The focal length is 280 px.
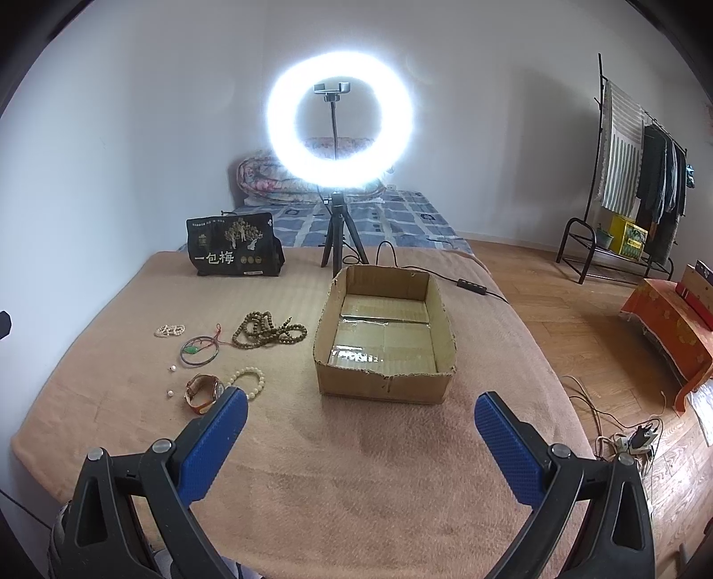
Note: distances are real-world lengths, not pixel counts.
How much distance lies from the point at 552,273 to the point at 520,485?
189.4 cm

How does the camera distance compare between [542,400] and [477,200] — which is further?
[477,200]

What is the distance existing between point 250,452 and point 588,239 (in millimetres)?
2234

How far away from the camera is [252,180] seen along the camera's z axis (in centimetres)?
114.5

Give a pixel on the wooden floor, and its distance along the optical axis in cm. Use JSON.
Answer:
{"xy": [557, 294], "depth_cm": 125.1}

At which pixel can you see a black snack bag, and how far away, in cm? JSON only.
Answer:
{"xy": [233, 251], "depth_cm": 58.1}

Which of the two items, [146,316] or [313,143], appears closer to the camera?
[146,316]

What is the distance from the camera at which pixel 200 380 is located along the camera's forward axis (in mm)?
332

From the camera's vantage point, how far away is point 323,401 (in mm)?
335

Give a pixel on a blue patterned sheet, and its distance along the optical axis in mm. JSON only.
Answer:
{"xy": [400, 218], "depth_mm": 1071}

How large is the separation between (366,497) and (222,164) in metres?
1.337

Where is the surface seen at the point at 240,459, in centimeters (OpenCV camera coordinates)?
(-13.3, 17.0, 25.7)

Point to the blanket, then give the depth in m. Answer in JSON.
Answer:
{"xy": [338, 468], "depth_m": 0.260}

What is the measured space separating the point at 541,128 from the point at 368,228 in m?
1.639

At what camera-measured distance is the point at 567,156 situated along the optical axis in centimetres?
135.8

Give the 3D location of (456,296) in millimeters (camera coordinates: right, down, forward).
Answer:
(208, -28, 554)

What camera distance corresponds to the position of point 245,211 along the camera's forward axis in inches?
46.38

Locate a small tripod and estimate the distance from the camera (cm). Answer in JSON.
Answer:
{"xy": [340, 242], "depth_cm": 53.9}

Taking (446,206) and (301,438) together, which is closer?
(301,438)

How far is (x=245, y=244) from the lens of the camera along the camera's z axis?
573 mm

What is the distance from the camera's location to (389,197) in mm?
1421

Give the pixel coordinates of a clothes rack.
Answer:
(641, 178)

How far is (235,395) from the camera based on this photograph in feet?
0.316
